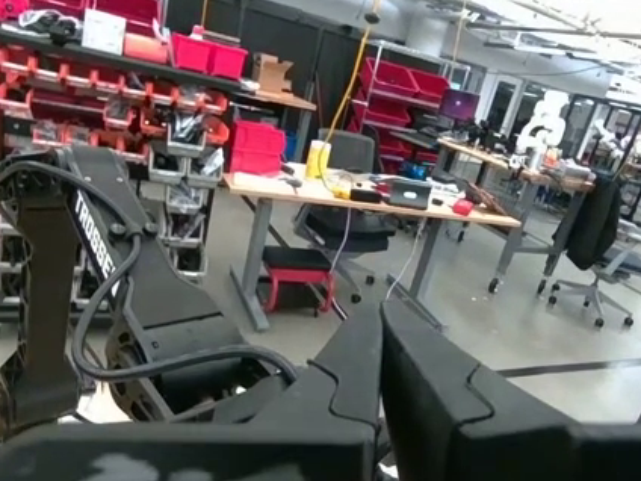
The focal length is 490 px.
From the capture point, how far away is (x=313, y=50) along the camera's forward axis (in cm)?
520.0

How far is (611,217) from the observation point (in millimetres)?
3477

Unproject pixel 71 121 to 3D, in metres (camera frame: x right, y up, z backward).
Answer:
(-1.022, 0.488, -2.014)

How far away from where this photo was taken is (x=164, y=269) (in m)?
0.33

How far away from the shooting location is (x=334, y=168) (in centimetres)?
294.1

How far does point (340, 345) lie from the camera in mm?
81

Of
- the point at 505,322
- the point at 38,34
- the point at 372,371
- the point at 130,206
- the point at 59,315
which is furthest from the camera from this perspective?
the point at 505,322

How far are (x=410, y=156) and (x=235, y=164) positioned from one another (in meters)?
3.04

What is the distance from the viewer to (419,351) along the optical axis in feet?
0.26

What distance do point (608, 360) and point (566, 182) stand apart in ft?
4.21

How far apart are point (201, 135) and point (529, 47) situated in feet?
15.21

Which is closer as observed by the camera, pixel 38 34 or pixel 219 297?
pixel 38 34

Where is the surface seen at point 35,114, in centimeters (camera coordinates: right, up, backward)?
(-113.3, 50.2, -194.7)

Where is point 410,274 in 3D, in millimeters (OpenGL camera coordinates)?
(670, -253, -3629)

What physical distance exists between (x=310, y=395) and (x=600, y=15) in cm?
628.2

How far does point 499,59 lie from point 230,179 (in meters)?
4.44

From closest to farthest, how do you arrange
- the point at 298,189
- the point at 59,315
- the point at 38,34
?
the point at 59,315 < the point at 38,34 < the point at 298,189

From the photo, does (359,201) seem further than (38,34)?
Yes

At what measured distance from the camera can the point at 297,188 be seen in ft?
7.87

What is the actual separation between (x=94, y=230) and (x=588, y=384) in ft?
10.51

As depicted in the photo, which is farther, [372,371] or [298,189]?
[298,189]

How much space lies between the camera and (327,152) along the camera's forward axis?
8.763 feet

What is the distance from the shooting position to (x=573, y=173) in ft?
11.74
